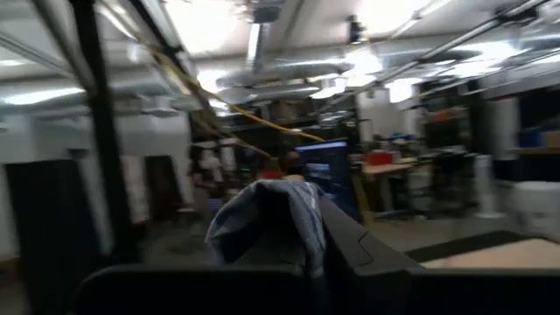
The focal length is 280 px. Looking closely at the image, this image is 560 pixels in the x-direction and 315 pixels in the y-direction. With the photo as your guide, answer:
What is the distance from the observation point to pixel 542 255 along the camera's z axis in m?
1.16

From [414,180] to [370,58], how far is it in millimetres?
2197

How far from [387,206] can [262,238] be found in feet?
16.39

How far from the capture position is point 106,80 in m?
0.55

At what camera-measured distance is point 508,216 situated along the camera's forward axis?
3.62 meters

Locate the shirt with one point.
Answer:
[262, 214]

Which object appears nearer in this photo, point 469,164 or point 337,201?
point 337,201

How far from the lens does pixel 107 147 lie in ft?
1.80

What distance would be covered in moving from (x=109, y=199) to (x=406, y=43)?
515.4 centimetres

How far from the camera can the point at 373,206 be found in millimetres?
4835

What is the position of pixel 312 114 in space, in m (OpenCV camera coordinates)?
(0.614, -0.905, 5.779)

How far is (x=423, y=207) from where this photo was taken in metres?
4.47

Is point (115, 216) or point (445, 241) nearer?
point (115, 216)

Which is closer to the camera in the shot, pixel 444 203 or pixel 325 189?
pixel 325 189

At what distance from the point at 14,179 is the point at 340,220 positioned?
373.2cm

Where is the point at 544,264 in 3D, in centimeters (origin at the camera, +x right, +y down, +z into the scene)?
(102.3, 41.4, 109.9)

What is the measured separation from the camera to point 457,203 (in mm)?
4331

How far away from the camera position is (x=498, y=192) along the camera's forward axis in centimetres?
381.0
